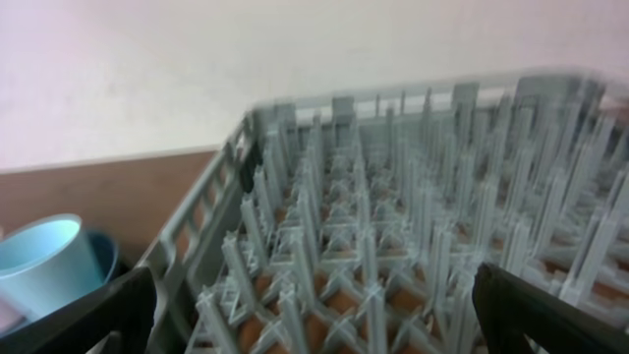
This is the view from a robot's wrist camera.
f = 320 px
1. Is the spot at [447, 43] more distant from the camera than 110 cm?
no
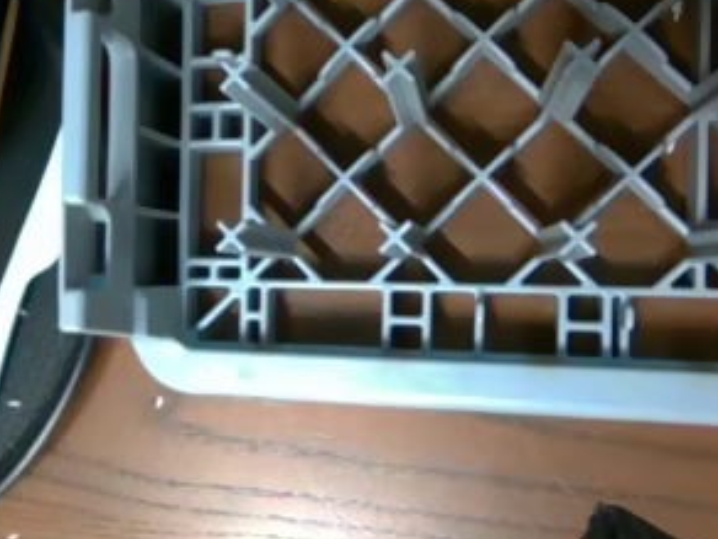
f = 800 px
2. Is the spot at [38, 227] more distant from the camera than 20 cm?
yes
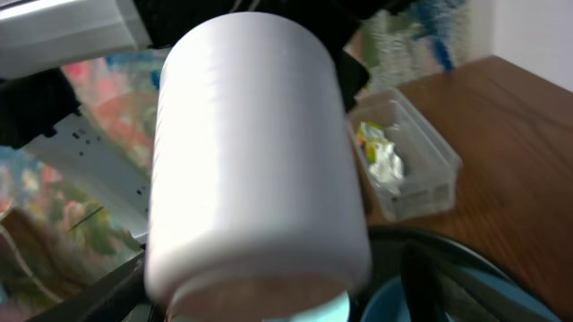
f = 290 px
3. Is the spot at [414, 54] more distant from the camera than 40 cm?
yes
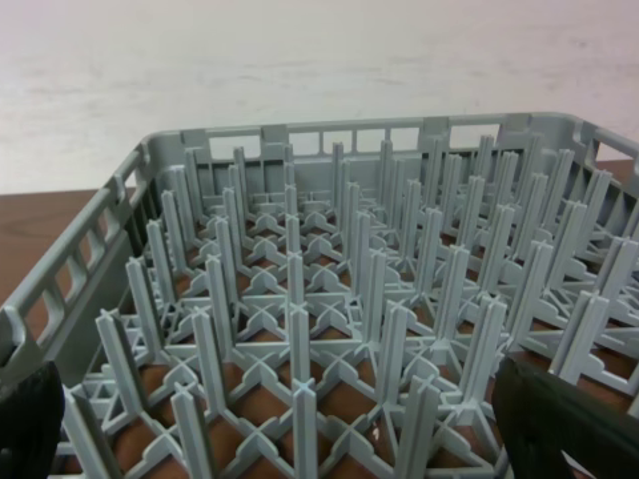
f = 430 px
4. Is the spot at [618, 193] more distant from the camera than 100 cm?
no
